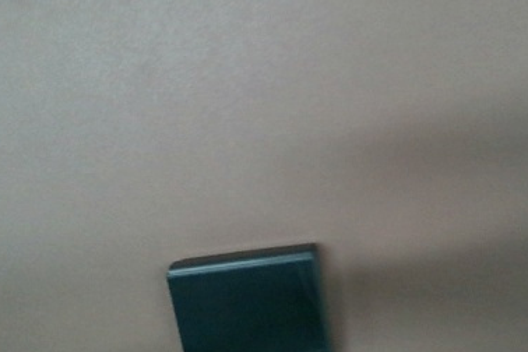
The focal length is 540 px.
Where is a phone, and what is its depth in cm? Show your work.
Position in the image: (254, 333)
Opposite edges: (181, 346), (328, 326)
Apparent span = √((328 - 181)² + (346 - 326)²) = 148 px
True span ≈ 7.2 cm
Distance = focal length × true span / apparent span = 540 × 7.2 / 148 = 26.3 cm
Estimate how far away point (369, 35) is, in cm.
24.3
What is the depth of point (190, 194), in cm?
26.4
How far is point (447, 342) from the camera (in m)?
0.266
